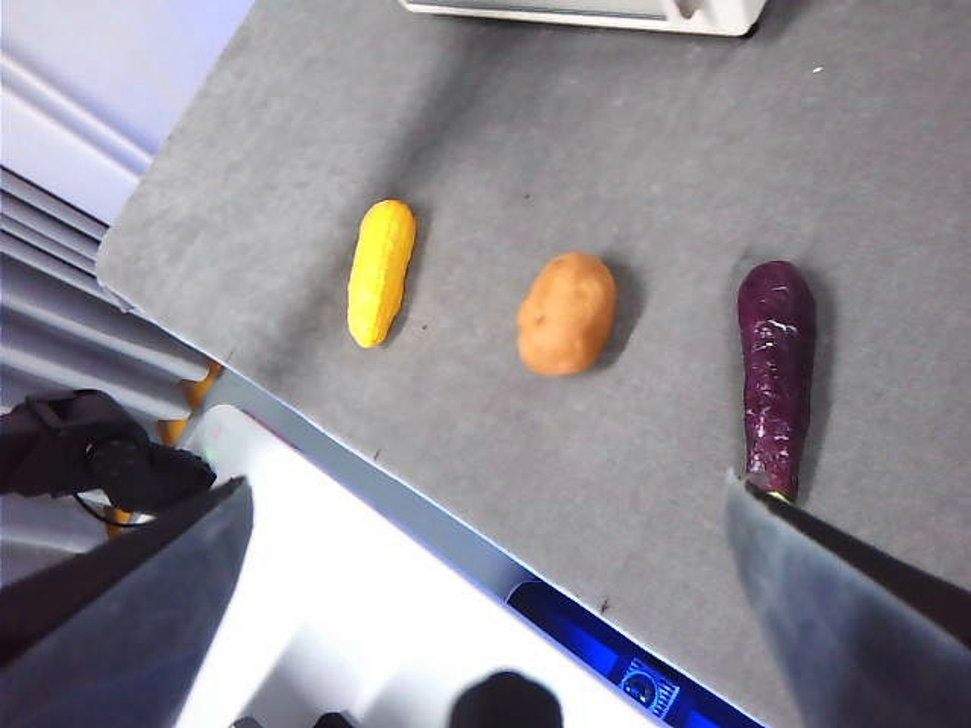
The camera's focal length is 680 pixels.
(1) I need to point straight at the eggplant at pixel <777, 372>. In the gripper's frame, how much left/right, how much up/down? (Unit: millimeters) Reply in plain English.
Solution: The in-plane displacement from the gripper axis to the eggplant at pixel <777, 372> amounts to 162mm to the right and 76mm down.
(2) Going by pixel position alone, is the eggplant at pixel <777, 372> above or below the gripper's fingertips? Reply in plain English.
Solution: In the frame, the eggplant at pixel <777, 372> is above the gripper's fingertips.
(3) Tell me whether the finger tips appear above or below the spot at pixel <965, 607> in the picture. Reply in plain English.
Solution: The finger tips appear above the spot at pixel <965, 607> in the picture.
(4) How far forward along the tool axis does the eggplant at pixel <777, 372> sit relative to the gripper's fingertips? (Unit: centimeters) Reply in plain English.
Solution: Ignoring sideways offset, the eggplant at pixel <777, 372> is ahead of the fingertips along the gripper's axis by 25.0cm.
